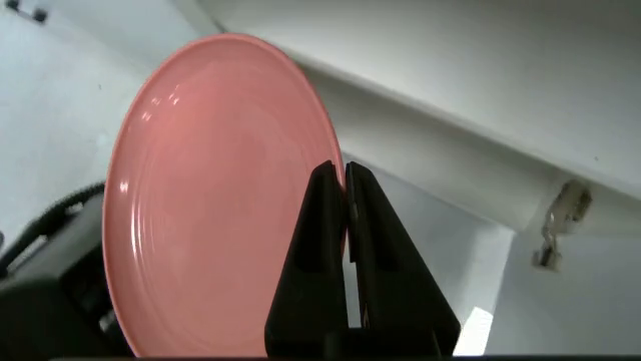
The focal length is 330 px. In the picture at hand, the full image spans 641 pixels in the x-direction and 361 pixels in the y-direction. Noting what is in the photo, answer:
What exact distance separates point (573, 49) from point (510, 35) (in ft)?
0.117

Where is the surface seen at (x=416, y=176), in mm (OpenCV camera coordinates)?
(135, -11, 468)

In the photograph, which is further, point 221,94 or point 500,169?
point 500,169

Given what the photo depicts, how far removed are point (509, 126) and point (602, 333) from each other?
0.548ft

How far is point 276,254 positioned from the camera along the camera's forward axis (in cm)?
15.6

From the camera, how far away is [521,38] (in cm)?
20.1

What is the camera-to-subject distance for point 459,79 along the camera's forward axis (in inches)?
8.18

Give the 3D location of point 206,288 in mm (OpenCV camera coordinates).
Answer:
(-62, 56, 175)

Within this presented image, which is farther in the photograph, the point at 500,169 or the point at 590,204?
the point at 500,169

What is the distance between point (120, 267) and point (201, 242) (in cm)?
5.5

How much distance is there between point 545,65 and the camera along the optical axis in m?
0.196

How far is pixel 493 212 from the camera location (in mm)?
437

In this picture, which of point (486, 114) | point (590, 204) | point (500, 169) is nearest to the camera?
point (486, 114)

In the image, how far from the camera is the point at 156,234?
0.191 meters

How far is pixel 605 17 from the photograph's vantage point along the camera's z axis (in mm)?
191

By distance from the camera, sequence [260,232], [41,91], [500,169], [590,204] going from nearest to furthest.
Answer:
[260,232] → [590,204] → [500,169] → [41,91]

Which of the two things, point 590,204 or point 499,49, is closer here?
point 499,49

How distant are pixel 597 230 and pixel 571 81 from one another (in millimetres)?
152

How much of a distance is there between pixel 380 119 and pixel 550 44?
0.292 m

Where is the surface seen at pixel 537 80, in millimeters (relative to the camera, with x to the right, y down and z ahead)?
(130, -63, 196)

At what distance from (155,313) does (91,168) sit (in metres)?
0.753

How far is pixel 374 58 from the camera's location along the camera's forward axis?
0.730 feet

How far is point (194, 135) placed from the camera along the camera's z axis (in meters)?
0.179
